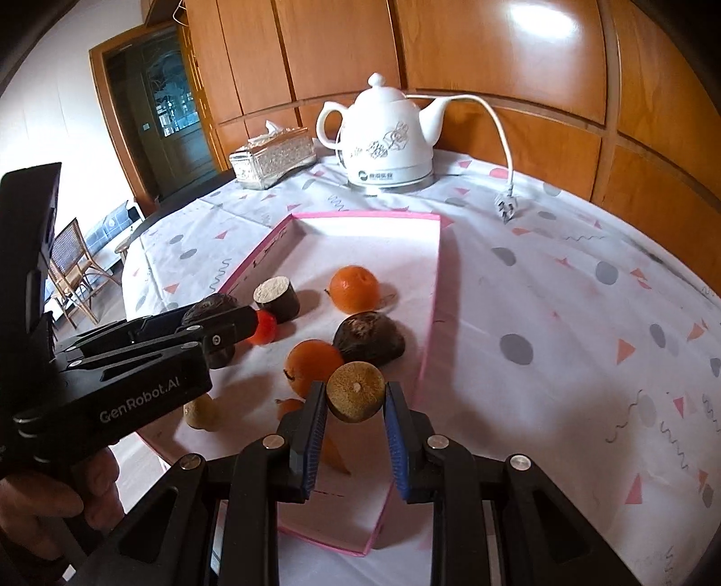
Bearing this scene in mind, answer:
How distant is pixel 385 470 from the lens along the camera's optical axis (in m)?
0.144

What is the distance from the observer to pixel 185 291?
306mm

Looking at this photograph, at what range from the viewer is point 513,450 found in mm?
138

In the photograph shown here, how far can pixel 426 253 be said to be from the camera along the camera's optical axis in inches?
10.79

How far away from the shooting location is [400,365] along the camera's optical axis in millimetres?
192

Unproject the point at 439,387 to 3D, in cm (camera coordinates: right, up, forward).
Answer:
(5.7, -4.9, 17.7)

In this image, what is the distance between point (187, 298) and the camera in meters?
0.294

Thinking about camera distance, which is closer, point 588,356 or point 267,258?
point 588,356

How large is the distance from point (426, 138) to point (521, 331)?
32.0cm

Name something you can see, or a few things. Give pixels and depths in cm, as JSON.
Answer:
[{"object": "small red fruit", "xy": [265, 327], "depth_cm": 21.0}]

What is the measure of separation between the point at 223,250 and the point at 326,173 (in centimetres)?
27.8

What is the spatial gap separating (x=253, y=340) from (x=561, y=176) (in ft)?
1.614

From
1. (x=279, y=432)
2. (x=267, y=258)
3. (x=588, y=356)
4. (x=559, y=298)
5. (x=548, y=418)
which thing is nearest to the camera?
(x=279, y=432)

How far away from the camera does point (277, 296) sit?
22.0 cm

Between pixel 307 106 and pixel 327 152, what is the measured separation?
185mm

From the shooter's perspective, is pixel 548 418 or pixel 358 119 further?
pixel 358 119

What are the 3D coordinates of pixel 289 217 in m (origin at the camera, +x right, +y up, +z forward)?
(-0.082, 0.122, 0.327)

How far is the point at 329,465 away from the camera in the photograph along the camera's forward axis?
0.149 meters
